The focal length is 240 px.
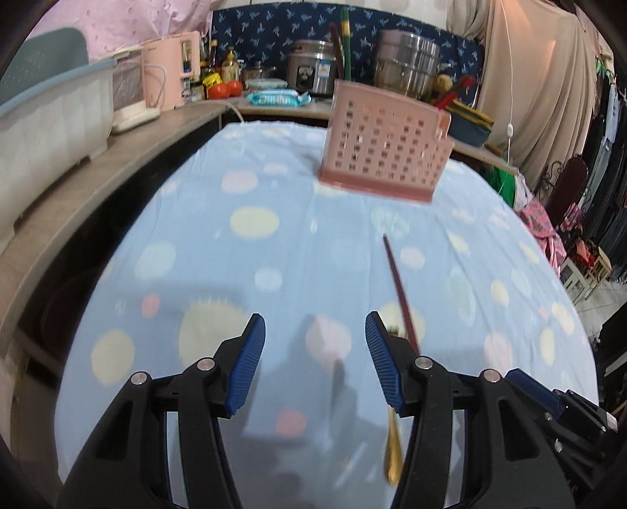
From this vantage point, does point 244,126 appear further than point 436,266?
Yes

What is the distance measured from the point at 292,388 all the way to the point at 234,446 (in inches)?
2.27

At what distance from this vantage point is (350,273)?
0.221 meters

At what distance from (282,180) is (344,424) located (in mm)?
291

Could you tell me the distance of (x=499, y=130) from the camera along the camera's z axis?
0.892 metres

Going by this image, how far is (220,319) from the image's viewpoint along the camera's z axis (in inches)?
6.71

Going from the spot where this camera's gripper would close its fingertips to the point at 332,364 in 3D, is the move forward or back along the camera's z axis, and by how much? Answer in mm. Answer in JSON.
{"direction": "forward", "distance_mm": 29}

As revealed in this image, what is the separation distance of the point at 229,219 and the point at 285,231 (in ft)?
0.215

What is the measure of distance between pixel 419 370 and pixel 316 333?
11.2 cm

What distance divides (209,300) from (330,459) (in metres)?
0.149

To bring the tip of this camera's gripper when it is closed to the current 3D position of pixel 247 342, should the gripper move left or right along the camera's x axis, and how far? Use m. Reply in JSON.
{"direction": "left", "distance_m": 0.027}

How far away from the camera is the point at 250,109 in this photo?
24.16 inches

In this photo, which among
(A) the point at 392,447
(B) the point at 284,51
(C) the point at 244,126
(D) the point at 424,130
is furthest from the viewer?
(B) the point at 284,51

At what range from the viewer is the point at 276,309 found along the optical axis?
18.5 centimetres

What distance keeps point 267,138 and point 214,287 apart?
0.355 m

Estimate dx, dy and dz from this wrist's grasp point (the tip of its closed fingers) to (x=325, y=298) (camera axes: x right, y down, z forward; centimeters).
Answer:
(1.0, 0.2, 6.9)

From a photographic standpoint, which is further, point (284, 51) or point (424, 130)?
point (284, 51)

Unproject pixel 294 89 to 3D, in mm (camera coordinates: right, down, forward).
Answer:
(-78, -667, 810)

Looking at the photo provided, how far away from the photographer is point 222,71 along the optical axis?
801 millimetres

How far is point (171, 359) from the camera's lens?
0.140m

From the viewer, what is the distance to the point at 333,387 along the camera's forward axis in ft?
0.480

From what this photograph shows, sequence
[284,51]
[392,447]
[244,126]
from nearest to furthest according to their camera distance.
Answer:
[392,447] → [244,126] → [284,51]

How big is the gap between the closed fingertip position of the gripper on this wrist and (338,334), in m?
0.057

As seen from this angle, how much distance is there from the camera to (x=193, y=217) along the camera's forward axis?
0.247 metres

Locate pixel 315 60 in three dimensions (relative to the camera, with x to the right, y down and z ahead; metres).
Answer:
(0.006, -0.761, 0.719)

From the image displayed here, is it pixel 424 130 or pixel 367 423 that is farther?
pixel 424 130

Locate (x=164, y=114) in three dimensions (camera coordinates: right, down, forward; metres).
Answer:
(-0.404, -0.379, 0.477)
